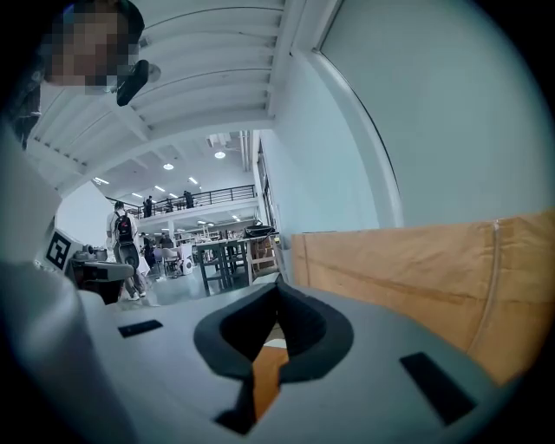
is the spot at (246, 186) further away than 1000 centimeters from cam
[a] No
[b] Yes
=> a
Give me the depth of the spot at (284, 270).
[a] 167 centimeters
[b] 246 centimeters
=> a
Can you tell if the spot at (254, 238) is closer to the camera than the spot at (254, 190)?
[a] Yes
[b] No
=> a
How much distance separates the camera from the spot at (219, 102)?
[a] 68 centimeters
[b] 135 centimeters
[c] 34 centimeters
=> b
